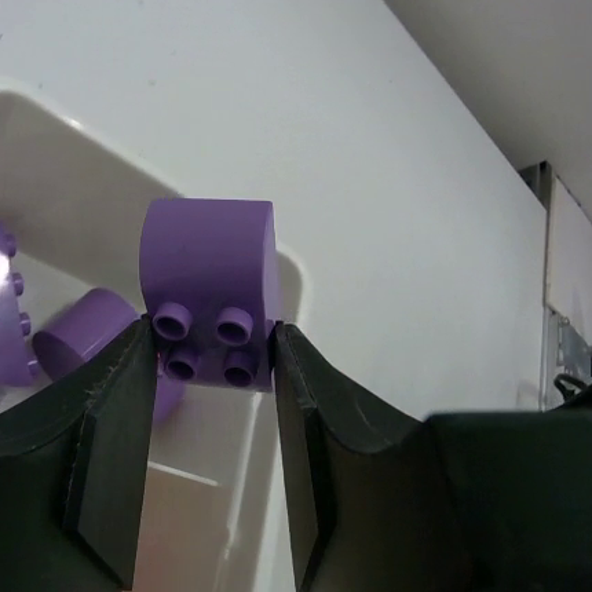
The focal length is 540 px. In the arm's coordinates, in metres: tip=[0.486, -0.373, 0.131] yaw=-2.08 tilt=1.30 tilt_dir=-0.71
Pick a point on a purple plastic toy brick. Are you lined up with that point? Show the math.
Purple plastic toy brick: pixel (208, 252)
Where the gripper would land if lowered vertically: (214, 334)
Offset right in the picture: about -0.017 m
Offset up in the picture: about 0.014 m
Picture right, in the arm's axes = (cos(yaw), sin(yaw)) = (cos(-2.08), sin(-2.08)) = (-0.487, -0.873)
Picture up, in the arm's axes = (-sin(yaw), cos(yaw)) = (0.873, -0.487)
Move = offset right * picture right + offset up * picture up = -0.017 * (-0.487, -0.873) + 0.014 * (0.873, -0.487) = (0.021, 0.008) m
Target = tip + move = (0.486, -0.373) + (0.021, 0.008) = (0.507, -0.365) m
Distance to move = sqrt(0.021^2 + 0.008^2) = 0.022 m
Lined up (within 0.02 m)? 0.022 >= 0.02, so no
